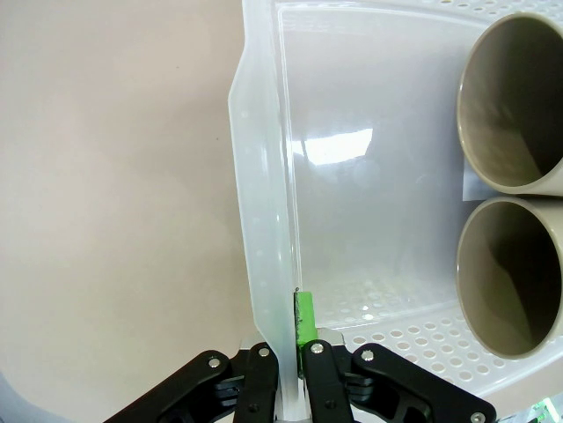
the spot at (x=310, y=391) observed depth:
8.0 cm
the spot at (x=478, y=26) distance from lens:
15.3 cm
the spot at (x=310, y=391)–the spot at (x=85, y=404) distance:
34.6 cm
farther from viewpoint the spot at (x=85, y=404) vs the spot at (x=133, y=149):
the spot at (x=85, y=404)
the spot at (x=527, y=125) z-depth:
15.0 cm
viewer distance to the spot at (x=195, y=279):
21.4 cm
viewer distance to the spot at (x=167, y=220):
20.3 cm
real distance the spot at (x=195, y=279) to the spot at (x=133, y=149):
9.8 cm
